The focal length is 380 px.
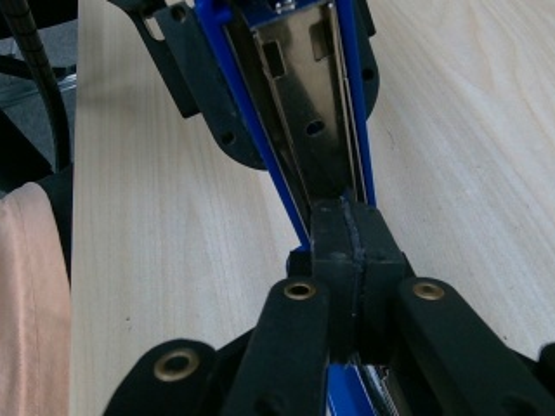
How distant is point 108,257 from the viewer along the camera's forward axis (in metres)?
0.202

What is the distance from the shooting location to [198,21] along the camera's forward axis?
8.1cm

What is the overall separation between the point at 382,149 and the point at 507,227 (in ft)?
0.228

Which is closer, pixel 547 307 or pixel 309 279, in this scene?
pixel 309 279

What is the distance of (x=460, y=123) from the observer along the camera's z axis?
18.7 centimetres

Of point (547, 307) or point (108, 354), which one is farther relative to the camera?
point (108, 354)

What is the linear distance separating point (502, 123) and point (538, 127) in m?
0.017

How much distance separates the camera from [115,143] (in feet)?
0.775

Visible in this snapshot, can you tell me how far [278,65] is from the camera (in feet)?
0.243

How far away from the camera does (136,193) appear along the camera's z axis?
8.49 inches

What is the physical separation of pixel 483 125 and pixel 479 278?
8.1cm

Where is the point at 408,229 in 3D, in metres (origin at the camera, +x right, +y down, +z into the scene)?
(0.061, 0.010, 0.170)

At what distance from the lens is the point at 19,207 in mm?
255

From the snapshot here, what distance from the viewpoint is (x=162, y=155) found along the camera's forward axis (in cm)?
22.3

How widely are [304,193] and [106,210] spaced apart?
160mm

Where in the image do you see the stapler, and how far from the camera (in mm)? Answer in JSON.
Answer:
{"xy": [307, 96], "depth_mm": 77}

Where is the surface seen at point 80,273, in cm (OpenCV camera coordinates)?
(-10.0, 3.3, 20.2)

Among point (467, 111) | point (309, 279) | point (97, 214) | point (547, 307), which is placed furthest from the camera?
point (97, 214)
